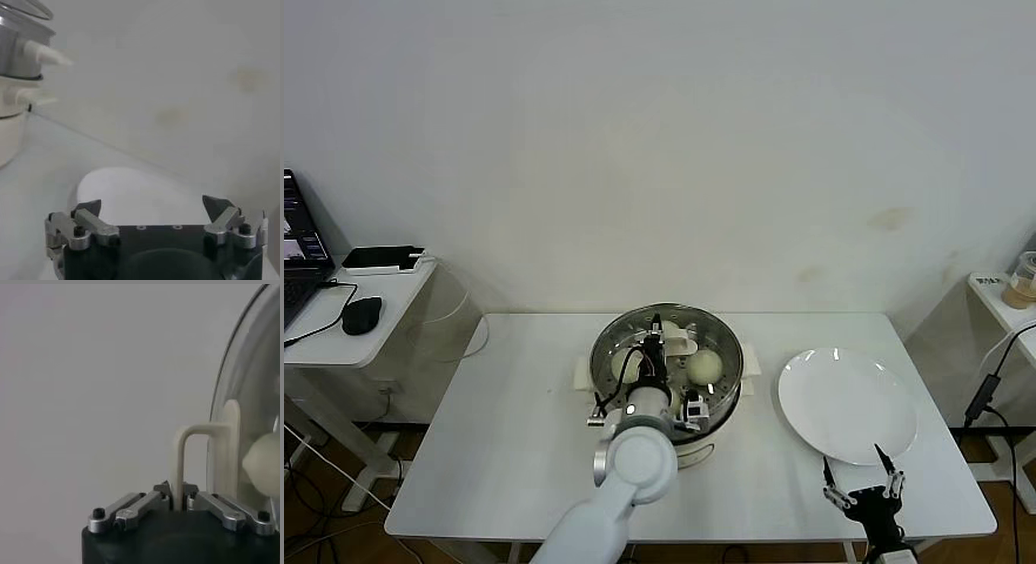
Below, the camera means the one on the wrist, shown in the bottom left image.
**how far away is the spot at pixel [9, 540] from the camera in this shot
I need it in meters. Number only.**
0.523

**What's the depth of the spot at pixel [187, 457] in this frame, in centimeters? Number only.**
52.3

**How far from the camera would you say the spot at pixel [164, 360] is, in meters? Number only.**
0.493

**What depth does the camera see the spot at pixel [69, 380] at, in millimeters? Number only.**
493

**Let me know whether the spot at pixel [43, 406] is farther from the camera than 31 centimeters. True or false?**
True

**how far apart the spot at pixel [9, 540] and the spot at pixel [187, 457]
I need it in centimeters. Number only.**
39.5

